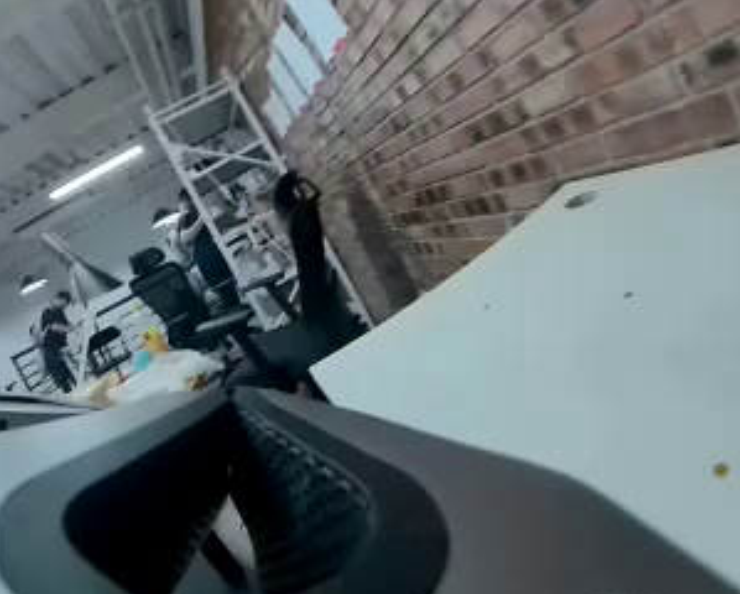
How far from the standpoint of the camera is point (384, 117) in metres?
1.28

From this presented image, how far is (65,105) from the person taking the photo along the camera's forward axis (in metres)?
2.44

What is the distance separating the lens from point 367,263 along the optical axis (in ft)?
7.71

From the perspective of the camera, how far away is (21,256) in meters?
3.15

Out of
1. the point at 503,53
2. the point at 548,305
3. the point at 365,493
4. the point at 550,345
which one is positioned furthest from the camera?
the point at 503,53

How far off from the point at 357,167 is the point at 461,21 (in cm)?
112.0

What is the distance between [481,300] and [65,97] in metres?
4.03

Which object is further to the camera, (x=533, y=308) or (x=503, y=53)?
(x=503, y=53)

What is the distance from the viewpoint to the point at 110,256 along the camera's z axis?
365.9cm

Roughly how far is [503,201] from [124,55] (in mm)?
3473

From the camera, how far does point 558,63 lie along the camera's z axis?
24.22 inches

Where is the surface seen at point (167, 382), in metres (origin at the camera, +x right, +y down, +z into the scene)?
(-0.452, 0.220, 0.791)

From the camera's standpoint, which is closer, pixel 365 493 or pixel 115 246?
pixel 365 493

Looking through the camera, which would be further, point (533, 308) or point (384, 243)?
point (384, 243)

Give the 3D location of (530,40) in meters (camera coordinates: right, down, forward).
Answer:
(0.339, -0.451, 0.624)

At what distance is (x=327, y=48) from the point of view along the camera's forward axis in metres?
1.25

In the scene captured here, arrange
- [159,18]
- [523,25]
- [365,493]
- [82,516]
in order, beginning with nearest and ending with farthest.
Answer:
[82,516]
[365,493]
[523,25]
[159,18]

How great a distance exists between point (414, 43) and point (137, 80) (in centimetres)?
327.0

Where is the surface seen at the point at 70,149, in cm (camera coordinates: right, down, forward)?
(-306.7, -146.3, 281.2)

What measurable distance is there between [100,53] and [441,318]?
3521mm

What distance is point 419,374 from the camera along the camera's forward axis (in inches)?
16.14

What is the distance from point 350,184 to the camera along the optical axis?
2.01 m

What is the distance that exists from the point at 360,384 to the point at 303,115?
1889mm
